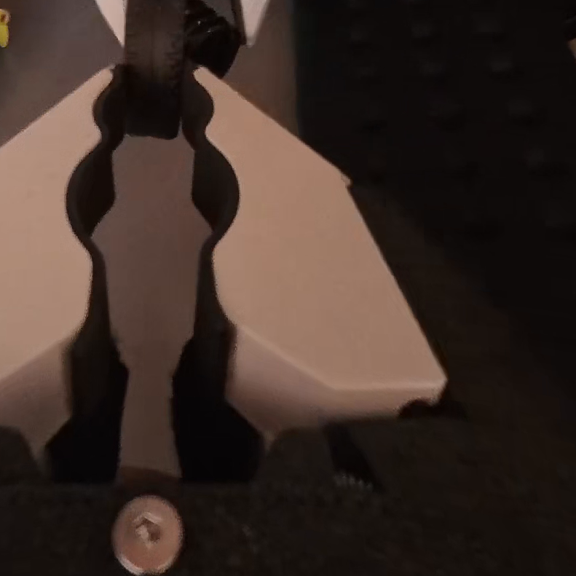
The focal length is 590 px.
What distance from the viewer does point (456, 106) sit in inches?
8.43

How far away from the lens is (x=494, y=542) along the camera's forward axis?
6.6 cm

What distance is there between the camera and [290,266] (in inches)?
3.34

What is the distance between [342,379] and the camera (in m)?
0.074

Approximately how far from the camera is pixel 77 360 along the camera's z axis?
0.071 meters

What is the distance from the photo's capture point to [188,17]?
13.1cm

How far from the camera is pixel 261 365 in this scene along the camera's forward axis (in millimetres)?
75
